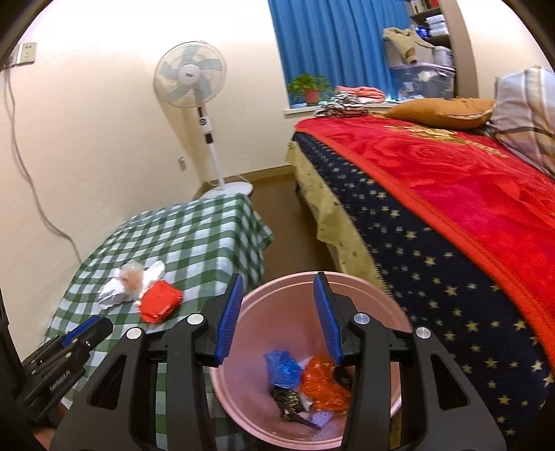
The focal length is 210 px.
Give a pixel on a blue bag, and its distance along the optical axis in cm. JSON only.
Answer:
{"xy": [283, 369], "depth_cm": 34.6}

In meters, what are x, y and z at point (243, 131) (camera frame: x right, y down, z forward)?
(-0.248, -0.711, 1.444)

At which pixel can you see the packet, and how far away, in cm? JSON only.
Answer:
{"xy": [160, 300], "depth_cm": 26.8}

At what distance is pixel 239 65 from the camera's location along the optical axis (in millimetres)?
1166

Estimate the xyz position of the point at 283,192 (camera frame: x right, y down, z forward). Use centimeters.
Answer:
(4.6, -24.3, 142.9)

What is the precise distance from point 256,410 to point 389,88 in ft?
8.891

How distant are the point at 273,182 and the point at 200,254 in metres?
1.293

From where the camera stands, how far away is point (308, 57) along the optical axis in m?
1.630

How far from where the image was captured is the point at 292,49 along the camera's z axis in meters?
1.596

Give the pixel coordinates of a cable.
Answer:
(34, 192)

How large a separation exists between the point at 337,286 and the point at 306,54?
7.386 feet

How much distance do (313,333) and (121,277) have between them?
0.363 m

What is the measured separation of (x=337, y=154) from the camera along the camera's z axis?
424 millimetres

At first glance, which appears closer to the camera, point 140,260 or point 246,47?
point 140,260

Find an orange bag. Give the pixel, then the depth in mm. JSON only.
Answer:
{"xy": [320, 385], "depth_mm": 318}

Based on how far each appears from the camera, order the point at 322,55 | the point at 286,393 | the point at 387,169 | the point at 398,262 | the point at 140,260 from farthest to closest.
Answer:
the point at 322,55
the point at 140,260
the point at 286,393
the point at 387,169
the point at 398,262

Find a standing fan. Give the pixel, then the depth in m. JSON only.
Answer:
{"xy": [193, 78], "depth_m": 0.918}

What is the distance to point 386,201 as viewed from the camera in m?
0.251

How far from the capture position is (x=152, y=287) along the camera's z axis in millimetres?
296

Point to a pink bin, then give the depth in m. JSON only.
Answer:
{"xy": [388, 301], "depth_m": 0.249}

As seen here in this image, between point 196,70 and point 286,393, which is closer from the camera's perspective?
point 286,393

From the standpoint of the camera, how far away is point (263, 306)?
0.308 meters

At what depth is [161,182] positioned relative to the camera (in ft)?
3.301
